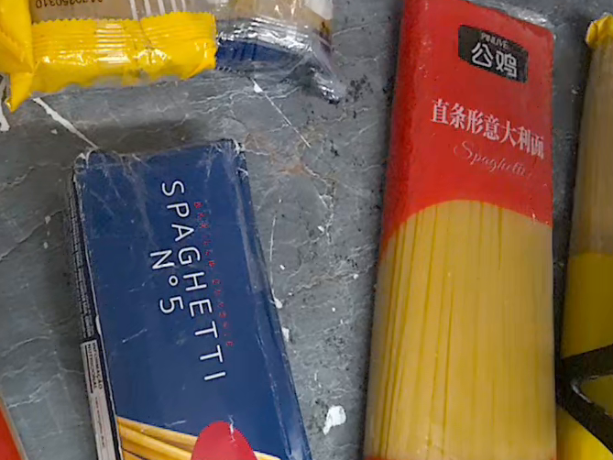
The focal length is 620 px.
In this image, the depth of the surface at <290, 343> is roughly 27.1 centimetres.
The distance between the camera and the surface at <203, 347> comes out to 21.1 centimetres.
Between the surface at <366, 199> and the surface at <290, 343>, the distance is 7.7 centimetres.
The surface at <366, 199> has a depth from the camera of 30.7 centimetres.
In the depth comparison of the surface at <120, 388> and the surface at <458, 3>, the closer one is the surface at <120, 388>.
